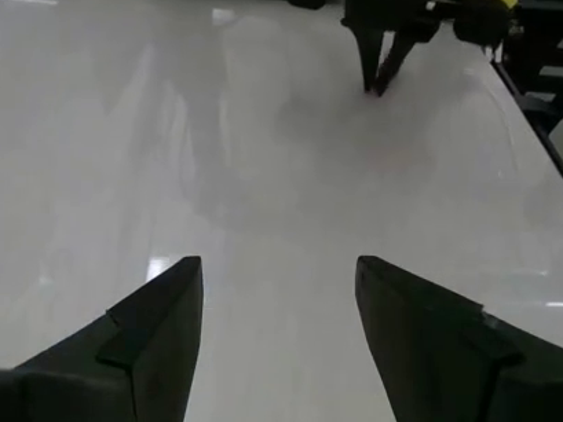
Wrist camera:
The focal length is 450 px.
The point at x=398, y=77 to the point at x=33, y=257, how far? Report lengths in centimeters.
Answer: around 39.4cm
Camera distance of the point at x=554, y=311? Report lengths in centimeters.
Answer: around 31.9cm
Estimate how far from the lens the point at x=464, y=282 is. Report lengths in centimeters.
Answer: around 32.5cm
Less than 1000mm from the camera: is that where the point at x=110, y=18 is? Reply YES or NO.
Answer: YES
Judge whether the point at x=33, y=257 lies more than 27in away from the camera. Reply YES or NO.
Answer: NO
